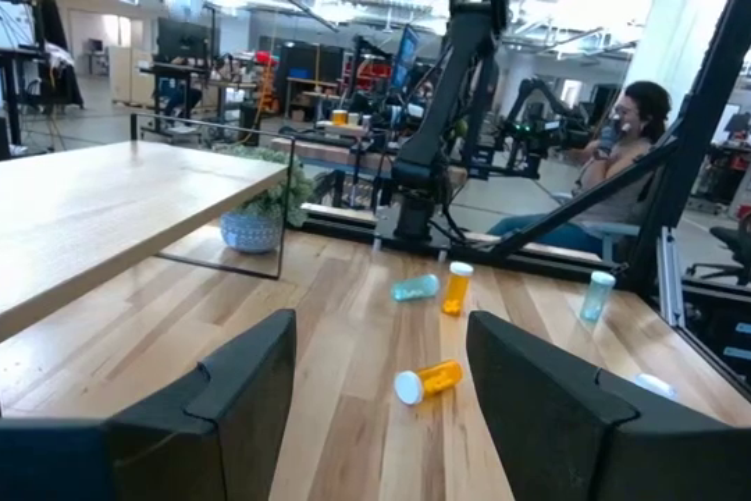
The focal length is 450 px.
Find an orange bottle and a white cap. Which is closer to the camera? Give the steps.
Orange bottle: pixel (462, 270), depth ≈ 53.9 cm
White cap: pixel (409, 387), depth ≈ 38.1 cm
Depths: 38.1 < 53.9
Closer: white cap
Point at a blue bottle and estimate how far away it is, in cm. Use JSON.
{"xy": [419, 287], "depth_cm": 58.4}
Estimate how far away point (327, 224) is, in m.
0.777
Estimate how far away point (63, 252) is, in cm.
22.8
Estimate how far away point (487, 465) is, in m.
0.330
